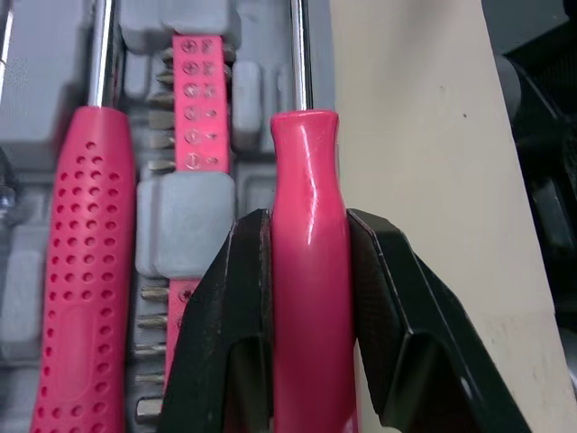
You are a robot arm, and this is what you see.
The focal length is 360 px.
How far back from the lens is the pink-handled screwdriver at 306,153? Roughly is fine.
I'd estimate 9 cm.
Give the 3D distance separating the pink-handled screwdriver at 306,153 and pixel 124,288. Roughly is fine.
The distance is about 6 cm.
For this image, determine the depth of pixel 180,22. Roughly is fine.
11 cm.
